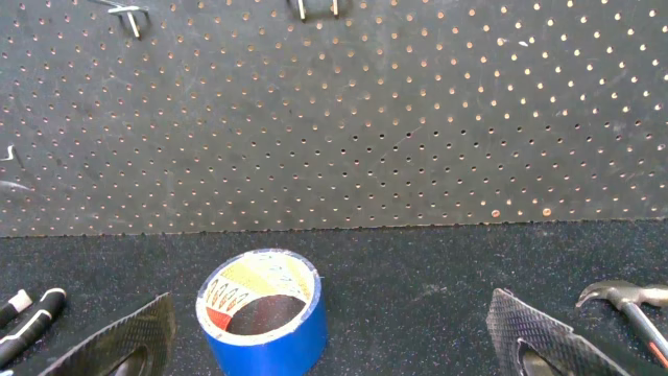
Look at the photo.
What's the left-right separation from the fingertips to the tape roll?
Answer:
6.4 centimeters left.
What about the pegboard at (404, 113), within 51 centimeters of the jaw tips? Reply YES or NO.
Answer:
YES.
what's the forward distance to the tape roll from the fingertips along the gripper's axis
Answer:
13.9 centimeters.
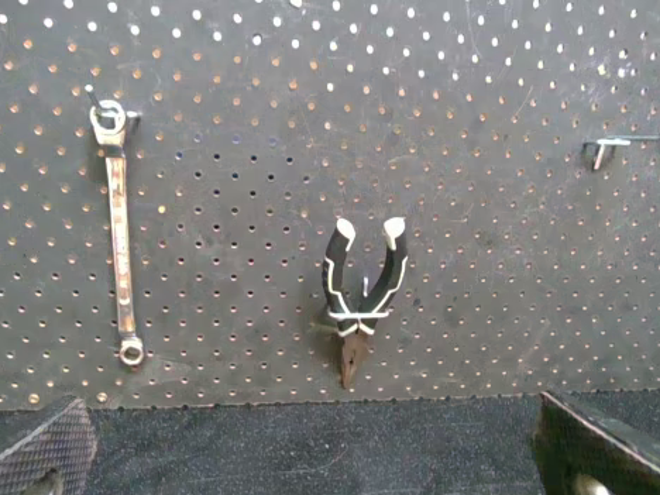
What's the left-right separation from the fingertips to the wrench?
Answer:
14.0 centimeters left.
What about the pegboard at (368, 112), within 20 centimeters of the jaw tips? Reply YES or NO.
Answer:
NO.
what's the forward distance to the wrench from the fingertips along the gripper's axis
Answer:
22.8 centimeters.
